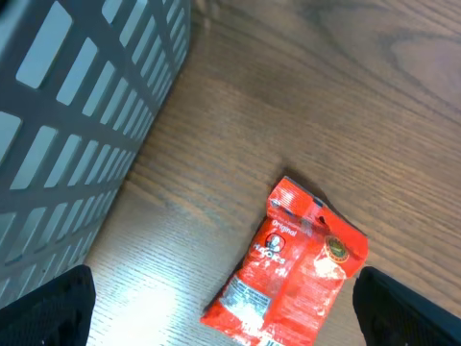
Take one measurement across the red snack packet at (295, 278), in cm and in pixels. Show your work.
Real size ≈ 9.2 cm
Opposite edges: (248, 252), (334, 300)
Apparent size = √((334 − 248)² + (300 − 252)²) = 98 px
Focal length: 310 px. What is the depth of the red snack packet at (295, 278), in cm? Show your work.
Distance from the camera = focal length × real size / apparent size = 310 × 9.2 / 98 = 29.1 cm
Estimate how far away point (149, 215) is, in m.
0.33
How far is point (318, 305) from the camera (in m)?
0.29
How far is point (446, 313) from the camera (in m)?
0.07
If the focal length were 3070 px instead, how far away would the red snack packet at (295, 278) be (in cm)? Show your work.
Distance from the camera = focal length × real size / apparent size = 3070 × 9.2 / 98 = 288.2 cm
